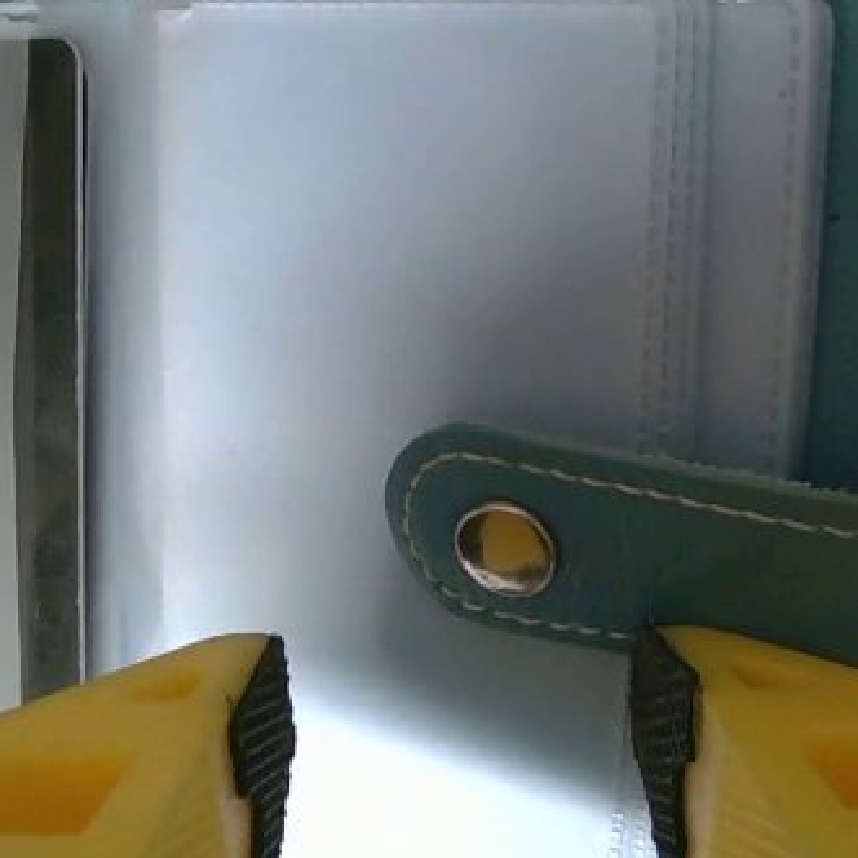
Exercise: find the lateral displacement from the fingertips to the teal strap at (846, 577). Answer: Right 3.0 cm.
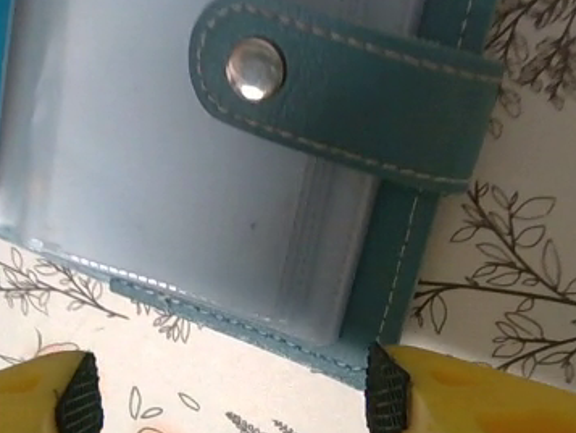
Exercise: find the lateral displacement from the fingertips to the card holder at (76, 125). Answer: Left 3.0 cm.
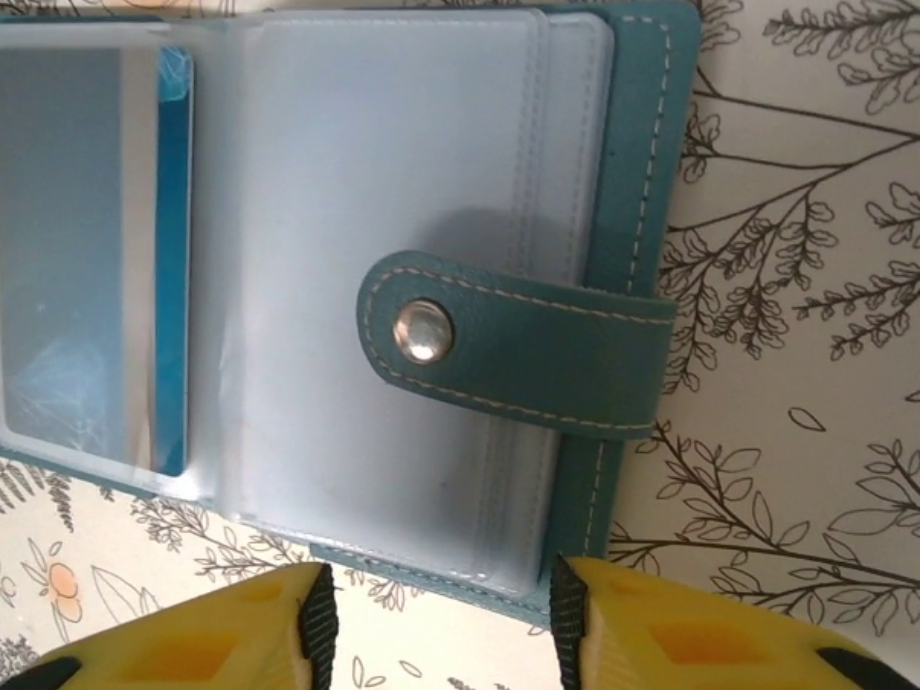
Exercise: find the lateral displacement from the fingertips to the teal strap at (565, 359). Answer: Right 1.8 cm.
